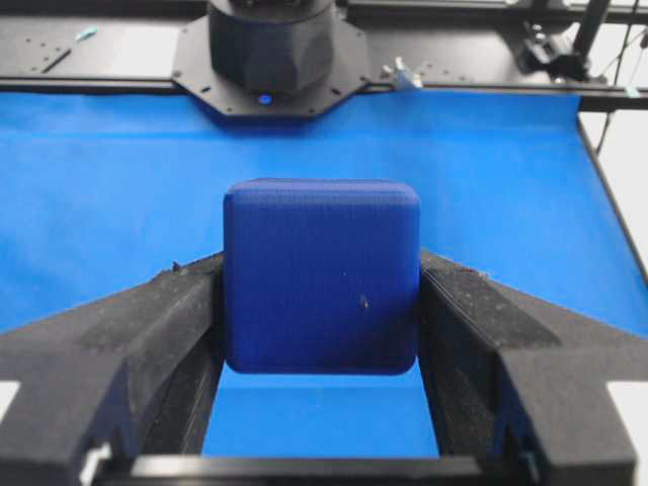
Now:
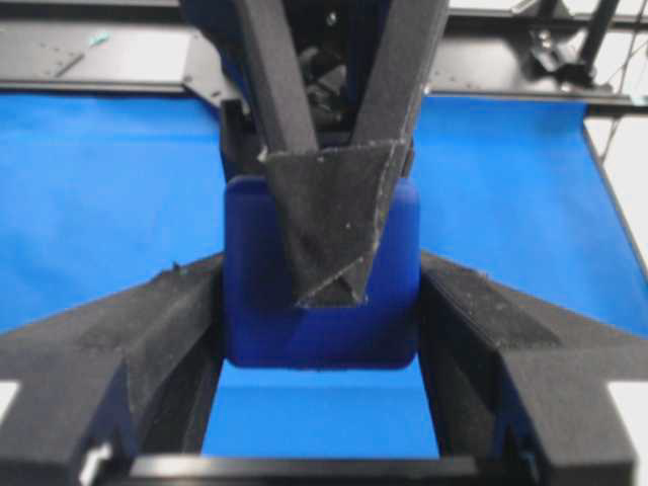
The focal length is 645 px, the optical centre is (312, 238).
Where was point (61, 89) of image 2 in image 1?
[48, 86]
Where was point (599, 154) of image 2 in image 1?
[594, 147]
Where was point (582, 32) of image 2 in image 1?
[577, 23]
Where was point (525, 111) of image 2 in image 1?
[520, 105]
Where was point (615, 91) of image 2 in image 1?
[609, 83]
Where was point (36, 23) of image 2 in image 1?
[22, 18]
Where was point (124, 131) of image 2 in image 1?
[113, 128]
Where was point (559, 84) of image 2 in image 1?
[553, 76]
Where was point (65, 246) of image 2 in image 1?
[54, 248]
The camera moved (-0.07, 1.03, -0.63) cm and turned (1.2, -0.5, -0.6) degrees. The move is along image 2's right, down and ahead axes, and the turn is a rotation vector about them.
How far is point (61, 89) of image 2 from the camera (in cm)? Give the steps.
In image 1: (48, 86)
Lens distortion: small
Without the rotation = (48, 86) rotated by (-1.2, 0.5, 0.6) degrees = (57, 98)
Disparity in y = 98 - 89 = 9 px, too small to triangulate
Depth ≈ 64.5 cm
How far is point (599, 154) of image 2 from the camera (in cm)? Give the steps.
In image 1: (594, 147)
Lens distortion: small
Without the rotation = (594, 147) rotated by (-1.2, 0.5, 0.6) degrees = (601, 163)
Disparity in y = 163 - 154 = 9 px, too small to triangulate
Depth ≈ 63.6 cm
